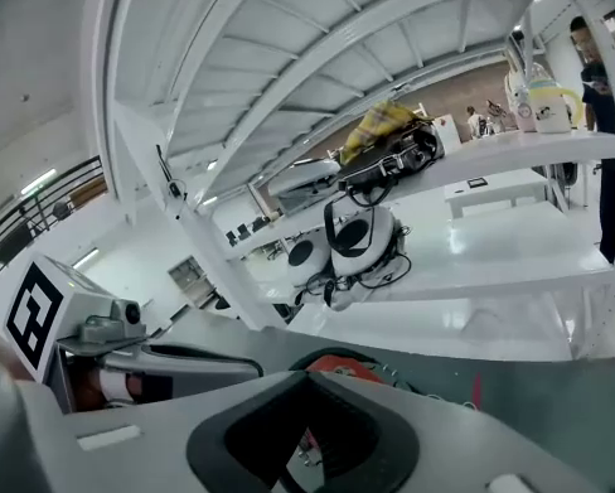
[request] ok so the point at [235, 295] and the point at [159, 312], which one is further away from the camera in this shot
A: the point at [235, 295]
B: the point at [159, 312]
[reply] B
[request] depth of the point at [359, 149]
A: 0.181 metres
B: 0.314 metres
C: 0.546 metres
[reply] C
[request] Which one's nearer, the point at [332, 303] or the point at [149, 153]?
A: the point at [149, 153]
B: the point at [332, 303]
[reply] B
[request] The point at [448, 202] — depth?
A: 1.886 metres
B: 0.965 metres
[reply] B
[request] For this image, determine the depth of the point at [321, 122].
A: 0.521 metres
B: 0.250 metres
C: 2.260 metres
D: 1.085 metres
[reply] D
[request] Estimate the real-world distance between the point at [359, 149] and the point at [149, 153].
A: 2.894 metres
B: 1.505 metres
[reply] B
